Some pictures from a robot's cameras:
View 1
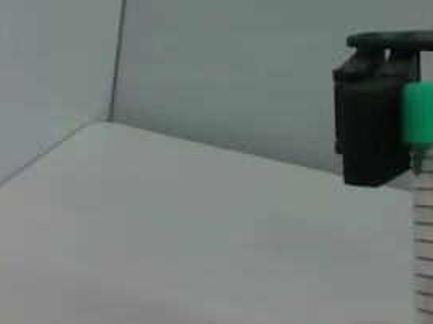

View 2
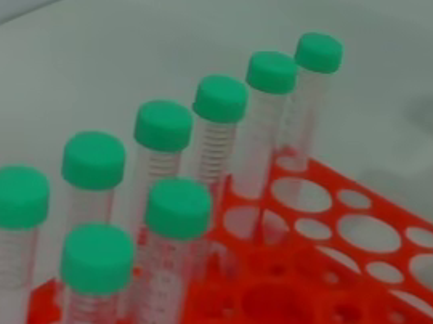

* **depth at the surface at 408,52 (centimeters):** 69.9
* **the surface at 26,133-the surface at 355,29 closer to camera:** surface at 26,133
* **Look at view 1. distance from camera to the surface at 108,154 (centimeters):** 77.5
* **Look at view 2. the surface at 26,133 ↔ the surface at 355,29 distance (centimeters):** 30.1
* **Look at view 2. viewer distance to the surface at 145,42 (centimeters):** 63.1
